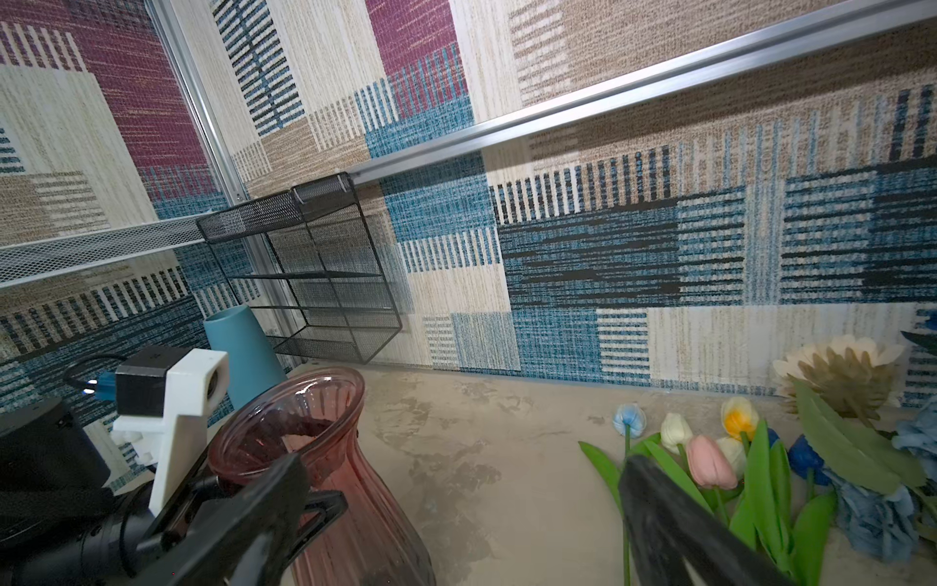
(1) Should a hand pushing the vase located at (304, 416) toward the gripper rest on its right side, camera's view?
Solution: no
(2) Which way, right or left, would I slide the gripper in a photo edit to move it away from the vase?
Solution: right
